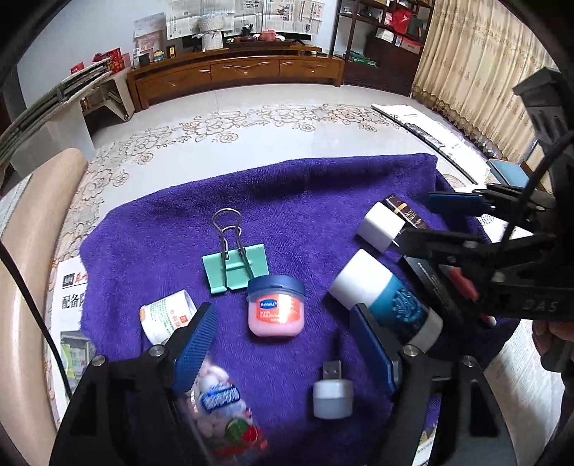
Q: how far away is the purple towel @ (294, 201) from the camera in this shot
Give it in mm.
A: Somewhere near 188 millimeters.
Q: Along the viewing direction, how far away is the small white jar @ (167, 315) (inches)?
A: 4.2 inches, roughly.
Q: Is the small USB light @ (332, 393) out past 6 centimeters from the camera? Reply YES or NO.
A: YES.
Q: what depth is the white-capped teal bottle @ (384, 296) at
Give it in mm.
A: 113 millimeters.
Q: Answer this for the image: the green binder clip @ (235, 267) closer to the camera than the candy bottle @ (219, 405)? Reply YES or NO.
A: NO.
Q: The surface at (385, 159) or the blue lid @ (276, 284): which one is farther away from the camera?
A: The farther one is the surface at (385, 159).
